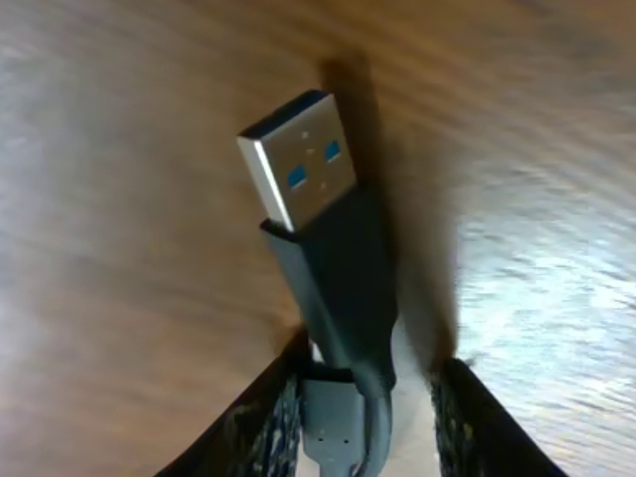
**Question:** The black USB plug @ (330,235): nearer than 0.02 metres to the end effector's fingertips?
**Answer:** no

